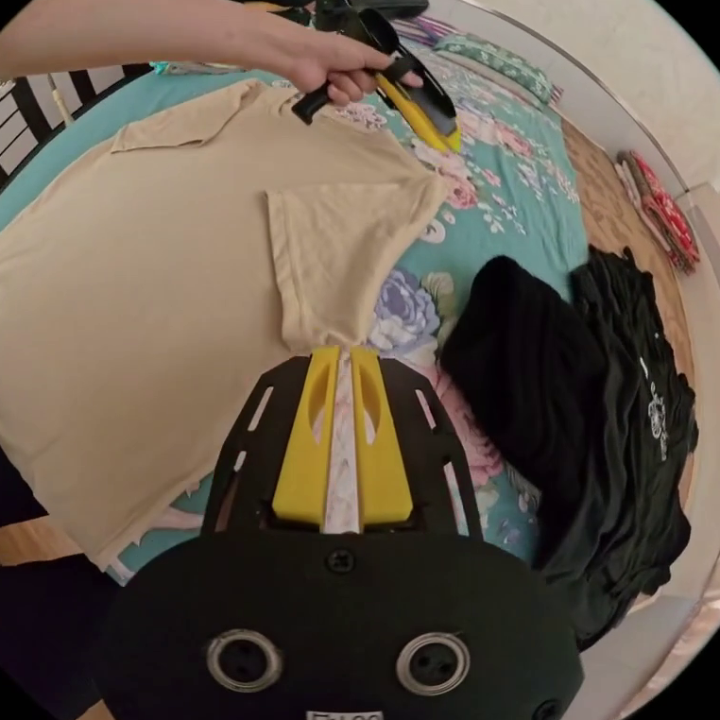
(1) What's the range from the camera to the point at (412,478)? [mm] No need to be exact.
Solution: 68 millimetres
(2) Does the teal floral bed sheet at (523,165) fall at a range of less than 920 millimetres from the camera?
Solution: yes
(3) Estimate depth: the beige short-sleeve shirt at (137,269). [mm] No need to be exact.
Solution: 203 millimetres
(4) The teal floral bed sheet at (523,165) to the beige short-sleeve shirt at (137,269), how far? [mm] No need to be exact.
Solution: 727 millimetres
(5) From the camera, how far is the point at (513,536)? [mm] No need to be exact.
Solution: 229 millimetres
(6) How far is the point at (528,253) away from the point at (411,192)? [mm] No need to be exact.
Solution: 205 millimetres
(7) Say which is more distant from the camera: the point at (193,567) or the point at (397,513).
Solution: the point at (397,513)
